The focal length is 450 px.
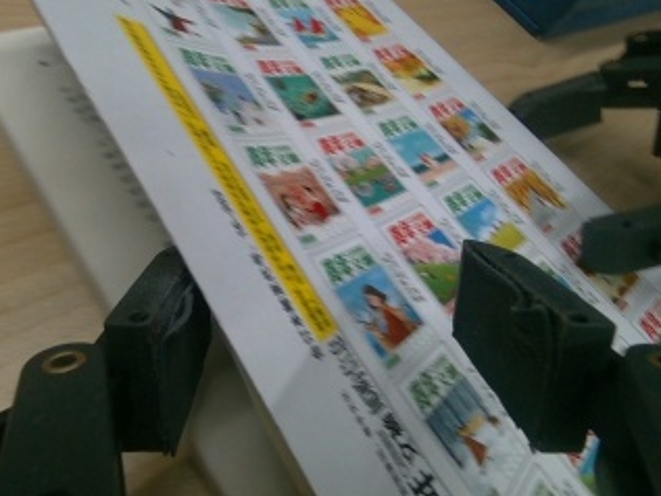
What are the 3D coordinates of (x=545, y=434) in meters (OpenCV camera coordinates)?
(0.033, 0.029, 0.074)

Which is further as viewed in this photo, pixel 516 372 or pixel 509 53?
pixel 509 53

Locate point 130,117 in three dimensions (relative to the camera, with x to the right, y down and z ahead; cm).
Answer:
(-4.6, -3.0, 10.1)

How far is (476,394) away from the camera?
126 millimetres

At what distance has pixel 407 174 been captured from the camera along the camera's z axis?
0.162 metres

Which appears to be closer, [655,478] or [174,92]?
[655,478]

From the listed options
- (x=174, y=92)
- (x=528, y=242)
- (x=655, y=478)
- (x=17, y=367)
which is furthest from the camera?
(x=528, y=242)

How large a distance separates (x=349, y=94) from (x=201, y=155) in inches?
2.95

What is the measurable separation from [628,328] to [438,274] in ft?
0.260

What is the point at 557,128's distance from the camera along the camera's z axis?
0.220m

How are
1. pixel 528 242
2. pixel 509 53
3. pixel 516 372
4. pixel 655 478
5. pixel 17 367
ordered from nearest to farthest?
pixel 655 478 < pixel 516 372 < pixel 17 367 < pixel 528 242 < pixel 509 53

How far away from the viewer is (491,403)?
12.7cm

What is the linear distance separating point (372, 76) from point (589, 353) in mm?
145

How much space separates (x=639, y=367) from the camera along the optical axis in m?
0.065

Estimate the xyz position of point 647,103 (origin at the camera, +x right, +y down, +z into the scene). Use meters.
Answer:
(0.137, -0.063, 0.209)

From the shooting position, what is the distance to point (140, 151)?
9.4cm

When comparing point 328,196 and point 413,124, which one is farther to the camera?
point 413,124

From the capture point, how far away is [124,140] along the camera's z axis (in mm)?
94

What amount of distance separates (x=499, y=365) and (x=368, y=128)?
0.106 meters

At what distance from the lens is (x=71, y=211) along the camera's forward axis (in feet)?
0.397

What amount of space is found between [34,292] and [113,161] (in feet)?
0.139

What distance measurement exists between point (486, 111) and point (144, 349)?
0.182 meters

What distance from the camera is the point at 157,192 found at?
0.091 meters
